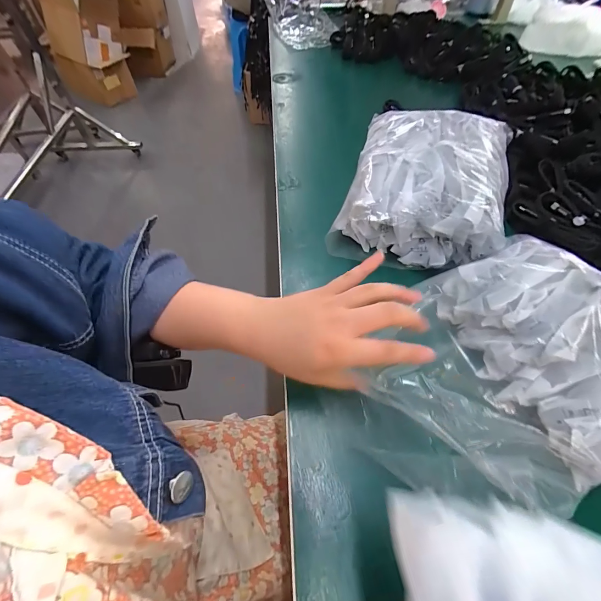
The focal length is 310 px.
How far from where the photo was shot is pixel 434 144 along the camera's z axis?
16.68 inches

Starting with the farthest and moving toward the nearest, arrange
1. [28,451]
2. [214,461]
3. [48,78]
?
1. [48,78]
2. [214,461]
3. [28,451]

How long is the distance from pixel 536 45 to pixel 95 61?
234.9cm

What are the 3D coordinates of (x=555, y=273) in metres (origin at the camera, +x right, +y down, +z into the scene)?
(0.254, -0.027, 0.308)

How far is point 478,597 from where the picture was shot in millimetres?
134

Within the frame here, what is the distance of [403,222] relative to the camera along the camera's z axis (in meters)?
0.336

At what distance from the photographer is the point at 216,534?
30.2 centimetres

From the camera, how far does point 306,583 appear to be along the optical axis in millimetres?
232

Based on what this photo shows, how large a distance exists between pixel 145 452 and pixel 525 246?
0.397 meters

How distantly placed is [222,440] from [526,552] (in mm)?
352

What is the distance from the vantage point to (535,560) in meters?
0.142

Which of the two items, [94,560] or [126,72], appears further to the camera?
[126,72]

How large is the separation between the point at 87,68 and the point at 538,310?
265.0 centimetres

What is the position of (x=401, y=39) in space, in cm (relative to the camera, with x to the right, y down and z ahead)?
(25.0, -64.4, 76.3)

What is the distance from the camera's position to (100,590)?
0.497 ft

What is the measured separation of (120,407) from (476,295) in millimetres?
322

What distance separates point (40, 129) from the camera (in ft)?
5.846

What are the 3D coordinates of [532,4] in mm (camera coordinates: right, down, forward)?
(696, -888, 927)

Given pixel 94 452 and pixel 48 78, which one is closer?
pixel 94 452

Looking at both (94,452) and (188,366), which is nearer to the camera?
(94,452)

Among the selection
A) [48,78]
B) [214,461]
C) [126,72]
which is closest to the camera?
[214,461]

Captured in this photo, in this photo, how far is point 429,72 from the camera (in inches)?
28.01

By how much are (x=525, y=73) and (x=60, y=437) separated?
96.6 centimetres
